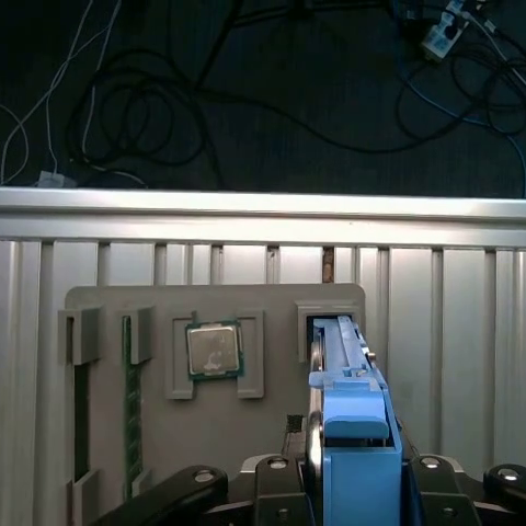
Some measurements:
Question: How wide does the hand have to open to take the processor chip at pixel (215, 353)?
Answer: 3.4cm

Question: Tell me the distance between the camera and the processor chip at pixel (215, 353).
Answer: 28.7cm

